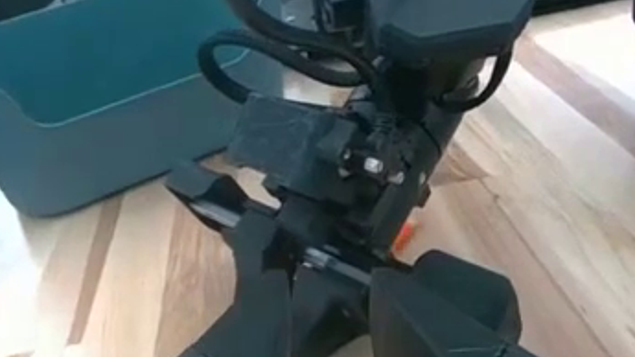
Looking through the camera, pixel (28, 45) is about 528 millimeters away.
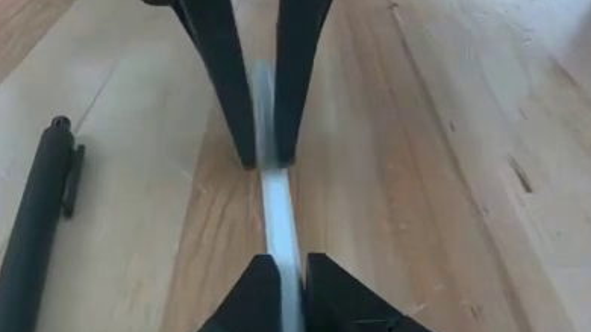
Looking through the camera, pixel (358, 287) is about 89 millimeters away.
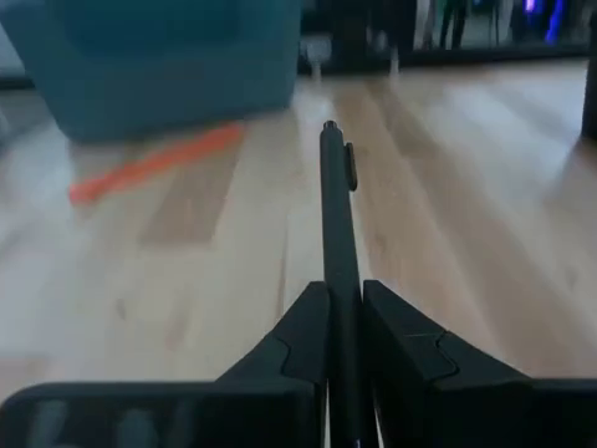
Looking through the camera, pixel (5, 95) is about 568 millimeters away.
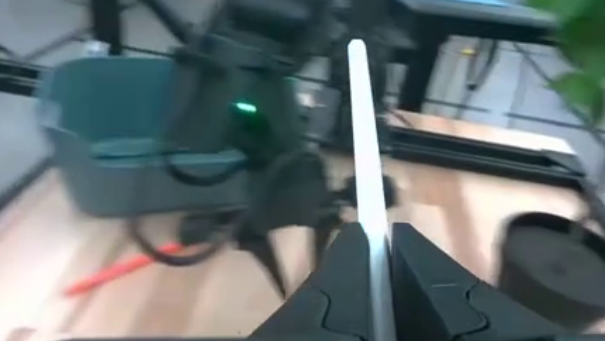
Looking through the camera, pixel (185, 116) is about 309 millimeters away.
